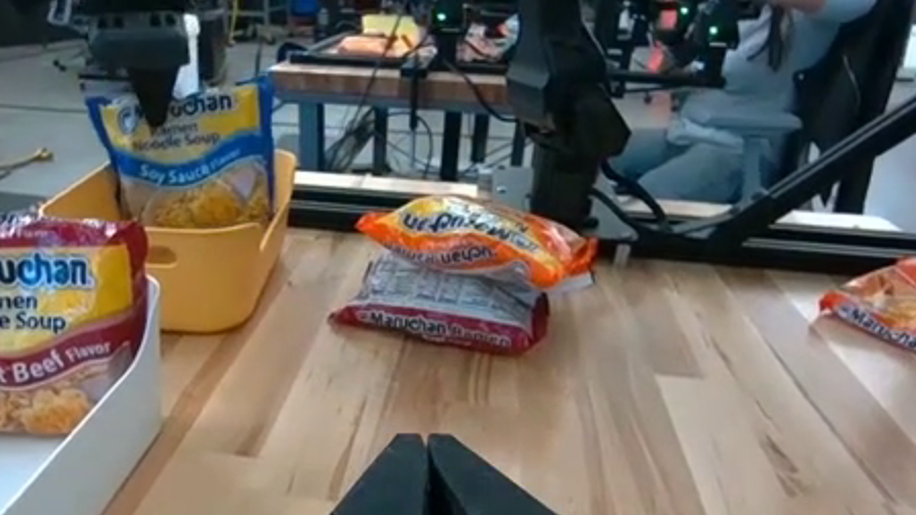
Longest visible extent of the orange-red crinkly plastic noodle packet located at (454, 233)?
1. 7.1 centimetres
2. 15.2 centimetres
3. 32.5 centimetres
2
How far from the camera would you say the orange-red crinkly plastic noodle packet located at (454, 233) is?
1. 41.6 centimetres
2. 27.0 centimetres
1
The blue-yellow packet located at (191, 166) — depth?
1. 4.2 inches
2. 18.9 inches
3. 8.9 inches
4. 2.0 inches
2
